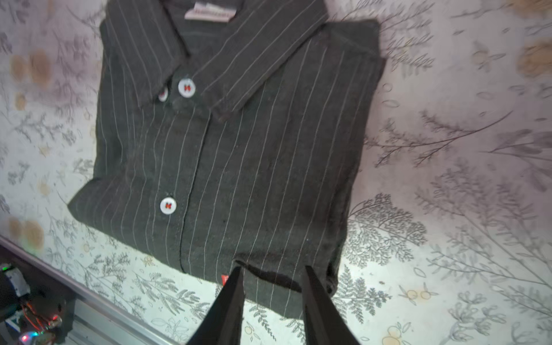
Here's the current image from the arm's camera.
For the next grasp on the shirt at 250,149, shift left or shift right? Tell me briefly.
Easy: left.

Euclidean distance, fingertips → the white label at 205,11? Answer in a sentence.
The gap is 173 mm.

what correction lines the end effector up with the collar? horizontal and vertical
Reply in plain English.
26 mm to the left and 86 mm up, then it's aligned.

